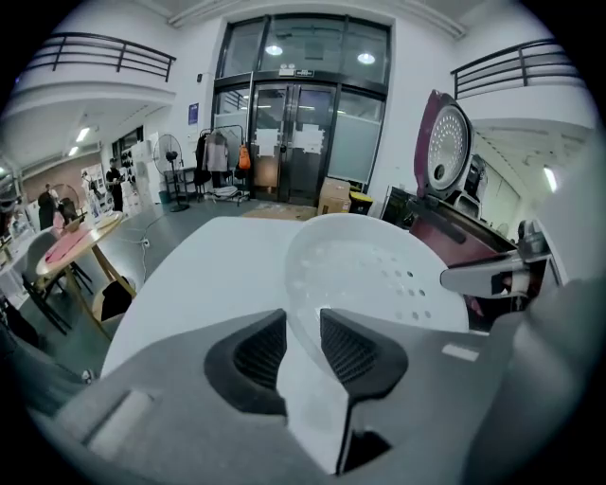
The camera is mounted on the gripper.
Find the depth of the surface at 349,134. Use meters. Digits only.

2.25

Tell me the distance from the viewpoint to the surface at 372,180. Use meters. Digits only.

2.50

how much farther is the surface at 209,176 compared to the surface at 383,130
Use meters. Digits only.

0.65

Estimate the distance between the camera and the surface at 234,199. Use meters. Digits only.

2.77

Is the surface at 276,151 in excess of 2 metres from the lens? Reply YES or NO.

YES.

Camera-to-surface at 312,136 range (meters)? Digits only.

2.36

